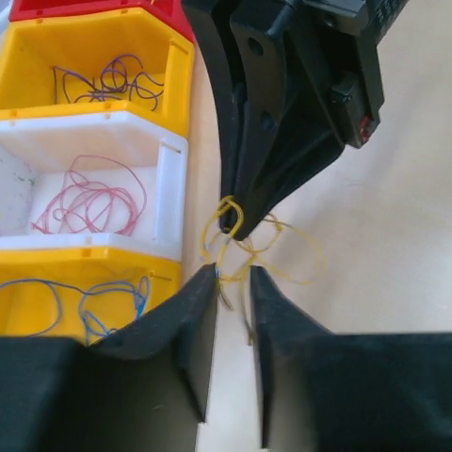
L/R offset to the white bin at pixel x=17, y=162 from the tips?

Close to 219 mm to the left.

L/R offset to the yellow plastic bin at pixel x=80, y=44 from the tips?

Close to 167 mm to the left.

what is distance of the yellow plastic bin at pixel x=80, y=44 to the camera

I'd estimate 380 mm.

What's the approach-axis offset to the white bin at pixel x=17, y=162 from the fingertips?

197 mm from the fingertips.

